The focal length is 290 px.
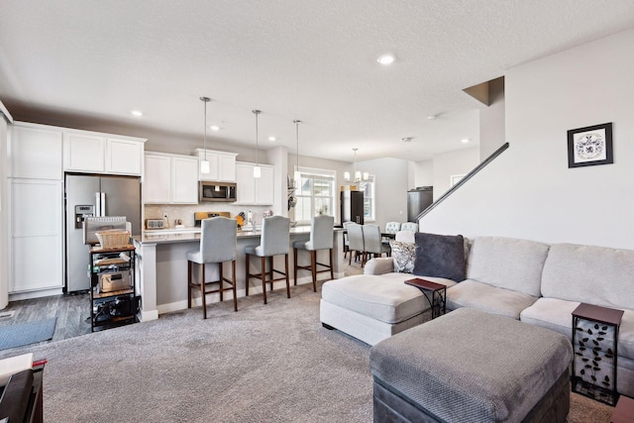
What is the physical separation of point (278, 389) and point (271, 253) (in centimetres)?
194

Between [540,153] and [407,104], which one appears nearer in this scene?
[540,153]

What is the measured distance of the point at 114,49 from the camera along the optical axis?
257 centimetres

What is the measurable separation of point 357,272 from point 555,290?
11.1 ft

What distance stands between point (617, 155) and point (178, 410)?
12.3 ft

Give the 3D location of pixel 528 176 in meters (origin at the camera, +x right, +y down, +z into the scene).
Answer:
(2.09, -0.34, 2.90)

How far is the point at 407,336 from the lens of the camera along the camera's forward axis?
166 cm

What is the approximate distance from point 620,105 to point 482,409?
2.74 metres

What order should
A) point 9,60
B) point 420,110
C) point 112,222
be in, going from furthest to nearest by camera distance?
point 420,110 > point 112,222 > point 9,60

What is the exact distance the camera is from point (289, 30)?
2332mm

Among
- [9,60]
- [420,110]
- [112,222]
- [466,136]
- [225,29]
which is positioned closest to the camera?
[225,29]

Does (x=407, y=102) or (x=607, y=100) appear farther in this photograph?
(x=407, y=102)

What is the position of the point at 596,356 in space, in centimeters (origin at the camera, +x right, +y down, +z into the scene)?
(176, 91, 185)

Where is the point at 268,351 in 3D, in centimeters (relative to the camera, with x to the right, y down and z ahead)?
(-41, 120, 253)

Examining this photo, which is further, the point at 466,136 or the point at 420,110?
the point at 466,136

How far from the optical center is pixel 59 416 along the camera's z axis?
1.74 metres

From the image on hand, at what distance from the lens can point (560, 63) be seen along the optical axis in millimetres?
2705

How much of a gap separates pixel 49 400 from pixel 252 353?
132cm

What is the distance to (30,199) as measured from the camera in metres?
4.02

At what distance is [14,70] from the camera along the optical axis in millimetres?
2943

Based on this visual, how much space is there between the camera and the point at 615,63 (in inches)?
95.3

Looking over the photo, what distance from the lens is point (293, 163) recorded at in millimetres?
7301

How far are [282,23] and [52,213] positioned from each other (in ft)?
13.8
